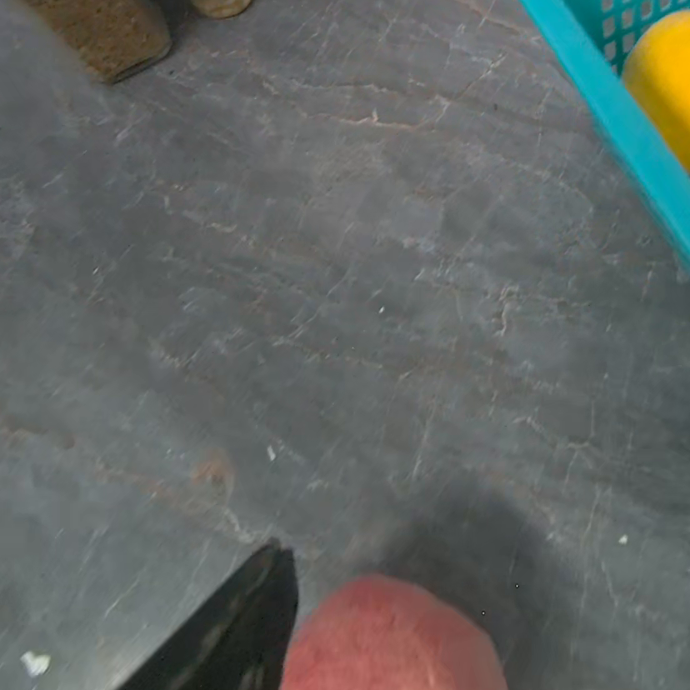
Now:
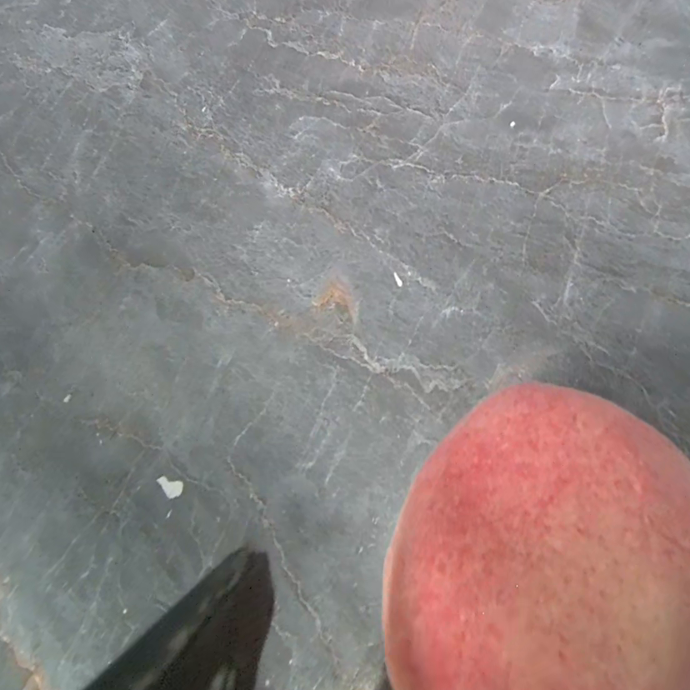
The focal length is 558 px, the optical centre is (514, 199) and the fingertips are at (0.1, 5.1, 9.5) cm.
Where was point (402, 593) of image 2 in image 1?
out of view
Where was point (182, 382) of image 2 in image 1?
[55, 554]
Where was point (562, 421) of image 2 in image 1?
[383, 622]
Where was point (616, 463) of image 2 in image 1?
[418, 659]
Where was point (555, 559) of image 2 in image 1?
out of view
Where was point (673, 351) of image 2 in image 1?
[496, 523]
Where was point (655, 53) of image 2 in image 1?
[500, 255]
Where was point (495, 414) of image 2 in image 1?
[332, 616]
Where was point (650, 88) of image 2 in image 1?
[495, 286]
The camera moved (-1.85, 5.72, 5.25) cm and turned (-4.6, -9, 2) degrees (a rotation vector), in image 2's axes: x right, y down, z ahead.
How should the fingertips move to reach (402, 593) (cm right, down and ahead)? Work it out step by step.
In image 1: out of view, so can't triangulate
Depth: about 11.4 cm
Right of the camera: about -2.3 cm
Down from the camera: about 7.5 cm
From the fingertips = (right, down, depth) - fingertips = (-2.3, 7.5, 11.4) - (0.1, 5.1, 9.5) = (-2.4, 2.4, 1.9) cm
If I closed now, would that point be between the fingertips? no
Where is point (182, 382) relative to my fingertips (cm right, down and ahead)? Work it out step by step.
In image 1: (55, 554)
Lens distortion: small, but non-square pixels can throw off triangulation
Depth: about 21.5 cm
Right of the camera: about -12.8 cm
Down from the camera: about 6.6 cm
From the fingertips = (right, down, depth) - fingertips = (-12.8, 6.6, 21.5) - (0.1, 5.1, 9.5) = (-12.9, 1.5, 12.0) cm
If I closed now, would that point be between the fingertips? no
